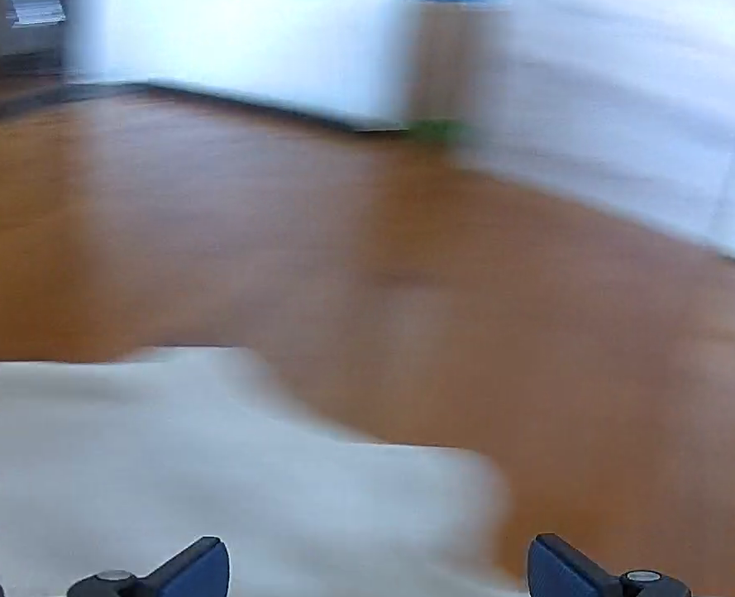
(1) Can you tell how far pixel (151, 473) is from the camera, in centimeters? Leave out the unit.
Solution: 29.4
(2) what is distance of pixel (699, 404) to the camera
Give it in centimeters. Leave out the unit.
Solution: 45.4
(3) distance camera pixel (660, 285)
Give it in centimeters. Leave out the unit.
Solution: 68.0
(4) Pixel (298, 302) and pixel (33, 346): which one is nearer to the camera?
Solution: pixel (33, 346)
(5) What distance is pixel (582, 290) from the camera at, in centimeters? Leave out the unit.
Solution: 61.8
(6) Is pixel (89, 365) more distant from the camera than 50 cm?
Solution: no
